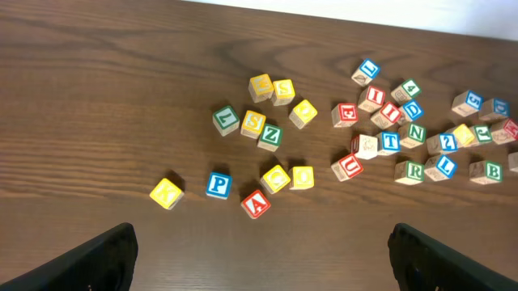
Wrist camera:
Operator: If the hand keeps moving straight where it points, how far until the fingertips are level with the block seen at (166, 194) (meters)? Round it. Tell me briefly.
Robot: About 0.21 m.
Operator: Am I to the right of the block seen at (166, 194), meaning I should slide left? (Y/N)
Robot: Y
Operator: How far does the arm still need to advance before the fingertips are even with the yellow cube seen at (276, 179) (meters)? Round it. Tell me briefly.
Robot: Around 0.24 m to go.
